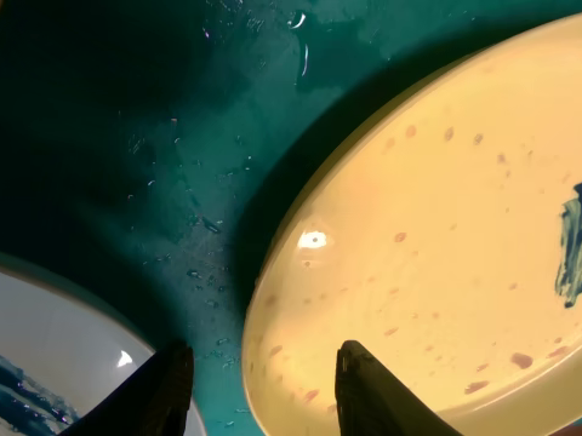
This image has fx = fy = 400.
Query: Which way and how far, horizontally and vertically, to line the fingers up with the plate located at <458, 256>?
A) 6.7 centimeters left, 0.2 centimeters up B) 6.7 centimeters right, 0.2 centimeters up
Result: B
Query: how far is the plate located at <458, 256> in front of gripper along the direction its pointing
A) 6.8 centimeters B) 4.5 centimeters
Result: B
